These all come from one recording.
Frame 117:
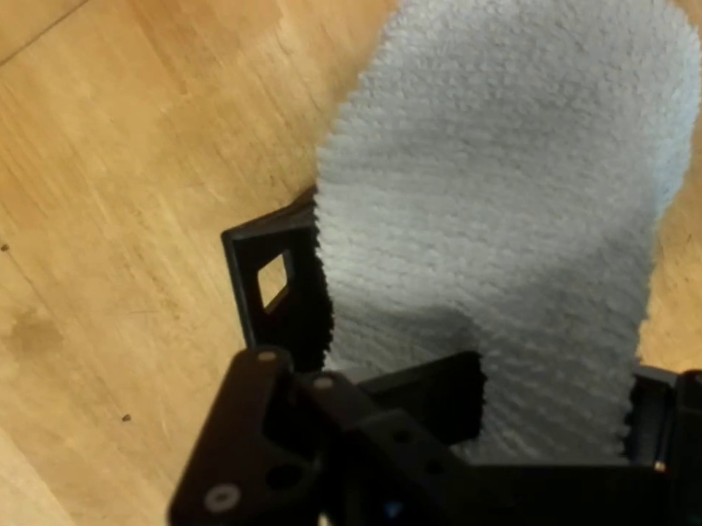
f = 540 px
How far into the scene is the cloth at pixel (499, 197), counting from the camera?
Approx. 132 mm.
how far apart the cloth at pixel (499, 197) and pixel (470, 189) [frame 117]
Approx. 8 mm.
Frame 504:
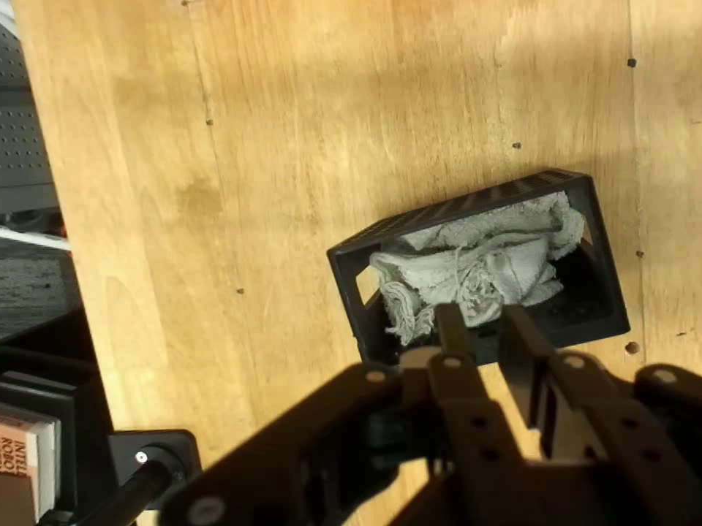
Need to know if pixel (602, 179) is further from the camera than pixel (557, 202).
Yes.
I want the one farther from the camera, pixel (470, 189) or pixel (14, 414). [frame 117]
Pixel (14, 414).
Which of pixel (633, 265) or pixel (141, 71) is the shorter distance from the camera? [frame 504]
Pixel (633, 265).
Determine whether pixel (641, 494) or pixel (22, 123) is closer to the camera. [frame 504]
Pixel (641, 494).
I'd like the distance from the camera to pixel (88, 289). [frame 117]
Approx. 361 mm.
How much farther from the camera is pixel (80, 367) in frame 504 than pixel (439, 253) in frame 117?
1008 mm.
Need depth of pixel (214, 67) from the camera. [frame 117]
Approx. 327 mm.
